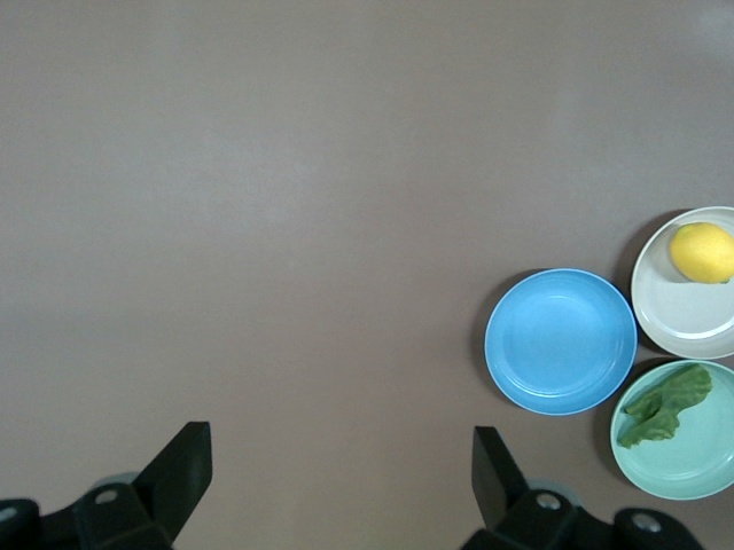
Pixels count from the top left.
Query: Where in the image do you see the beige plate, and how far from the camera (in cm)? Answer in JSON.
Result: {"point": [688, 315], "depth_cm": 59}
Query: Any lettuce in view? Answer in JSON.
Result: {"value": true}
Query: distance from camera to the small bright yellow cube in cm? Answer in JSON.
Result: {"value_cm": null}
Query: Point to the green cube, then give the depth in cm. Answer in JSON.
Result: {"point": null, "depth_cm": null}
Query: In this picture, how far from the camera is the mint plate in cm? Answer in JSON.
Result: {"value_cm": 62}
